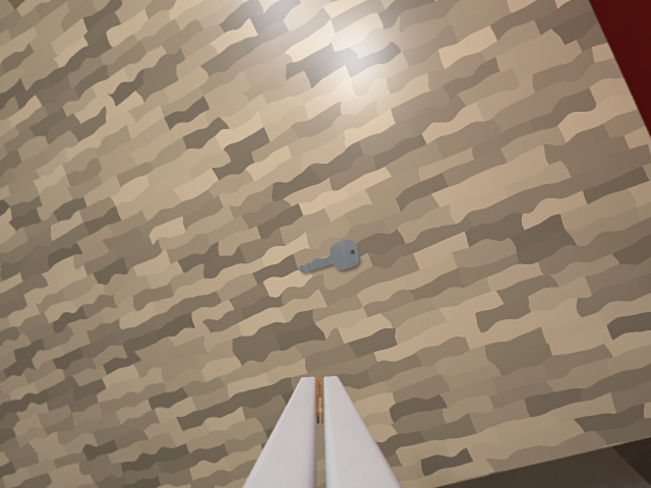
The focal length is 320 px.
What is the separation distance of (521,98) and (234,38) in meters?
0.24

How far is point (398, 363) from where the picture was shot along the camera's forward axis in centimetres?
27.2

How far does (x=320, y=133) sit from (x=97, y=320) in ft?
0.96

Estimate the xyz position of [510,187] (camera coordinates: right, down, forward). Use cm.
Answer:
(14.1, -4.3, 24.7)

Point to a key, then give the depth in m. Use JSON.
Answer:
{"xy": [336, 257], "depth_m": 0.274}

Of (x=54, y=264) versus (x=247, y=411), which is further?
(x=54, y=264)

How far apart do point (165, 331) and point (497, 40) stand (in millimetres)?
380

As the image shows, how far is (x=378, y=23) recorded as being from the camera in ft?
0.85

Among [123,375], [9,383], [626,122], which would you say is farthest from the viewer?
[9,383]

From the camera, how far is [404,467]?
0.908ft

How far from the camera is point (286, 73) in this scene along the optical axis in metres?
0.28

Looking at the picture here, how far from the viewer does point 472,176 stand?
0.25 metres

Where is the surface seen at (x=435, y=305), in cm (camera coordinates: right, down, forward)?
(9.0, 5.0, 26.3)

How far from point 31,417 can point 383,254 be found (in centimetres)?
42.7

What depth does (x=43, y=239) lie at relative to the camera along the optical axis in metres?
0.34

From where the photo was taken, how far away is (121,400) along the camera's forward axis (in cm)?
33.2

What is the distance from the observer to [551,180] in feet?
0.79

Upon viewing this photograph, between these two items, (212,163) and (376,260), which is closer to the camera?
(376,260)
